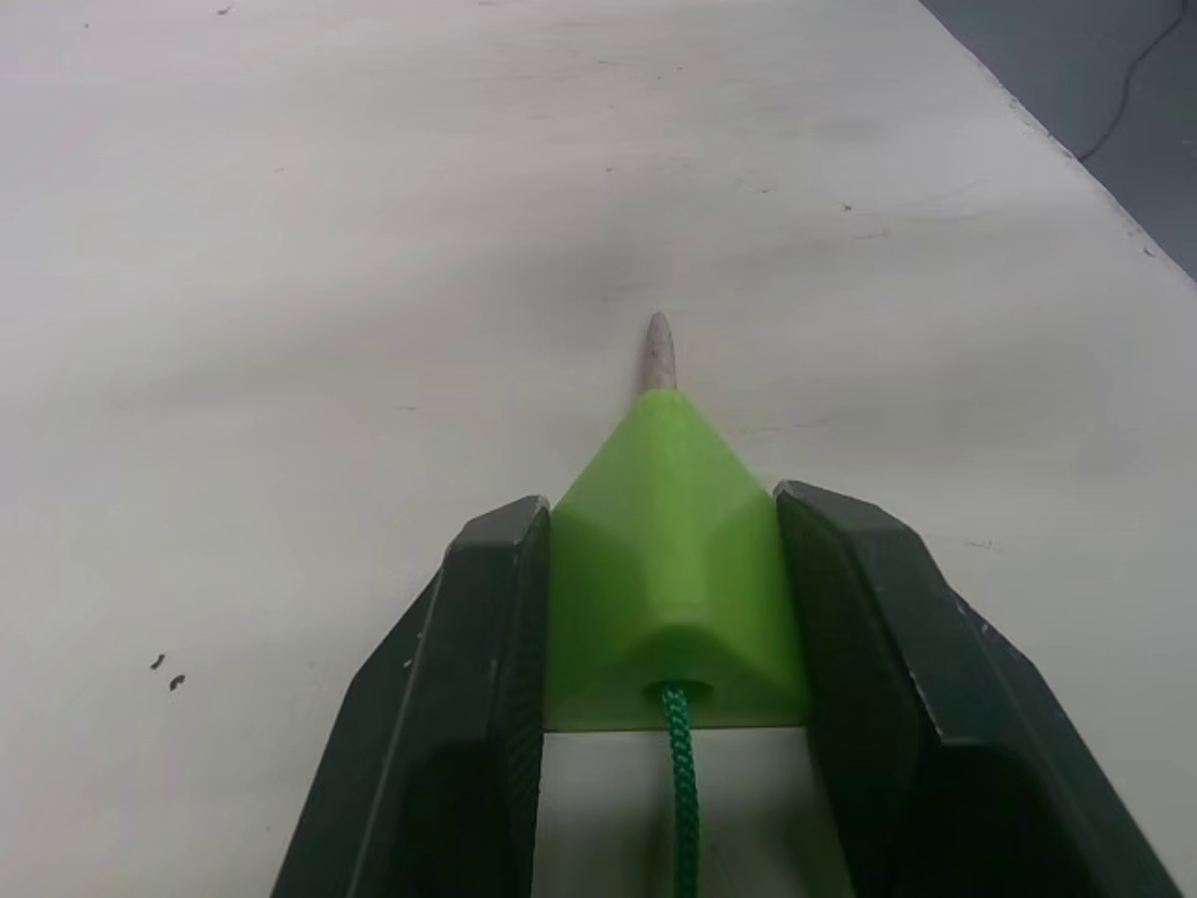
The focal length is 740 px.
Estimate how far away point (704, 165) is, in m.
0.158
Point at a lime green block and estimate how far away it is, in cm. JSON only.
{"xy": [670, 593], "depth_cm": 7.4}
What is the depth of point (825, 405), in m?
0.114
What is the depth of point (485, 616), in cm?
6.7
